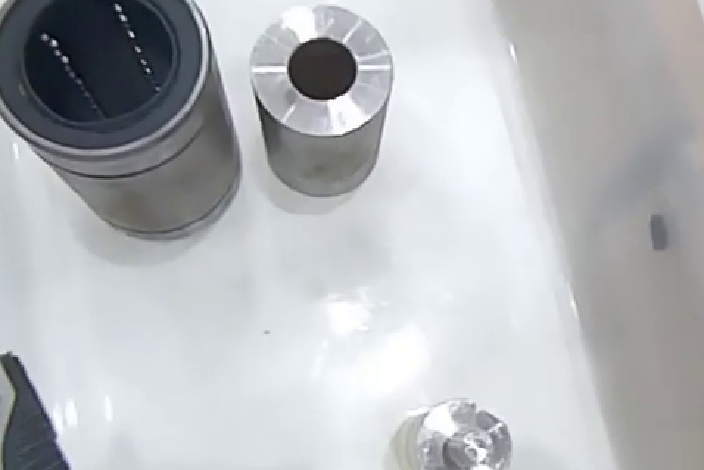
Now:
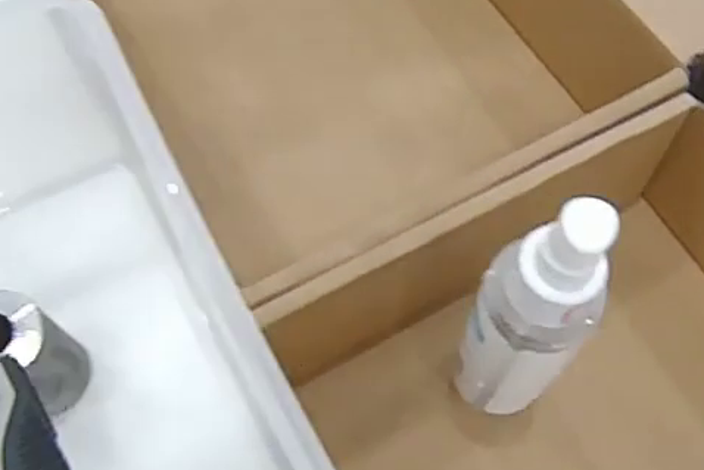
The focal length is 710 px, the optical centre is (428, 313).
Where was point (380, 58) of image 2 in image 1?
out of view
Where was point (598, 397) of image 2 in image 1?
out of view
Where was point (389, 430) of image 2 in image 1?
out of view
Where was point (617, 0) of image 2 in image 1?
out of view
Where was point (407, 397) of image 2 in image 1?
out of view
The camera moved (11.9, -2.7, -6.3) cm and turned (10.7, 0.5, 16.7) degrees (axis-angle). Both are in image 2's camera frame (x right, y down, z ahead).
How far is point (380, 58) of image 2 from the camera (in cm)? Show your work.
Same point in image 1: out of view, so can't triangulate
Depth ≈ 37.2 cm
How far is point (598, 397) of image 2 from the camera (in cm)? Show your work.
Same point in image 1: out of view, so can't triangulate
Depth ≈ 30.9 cm
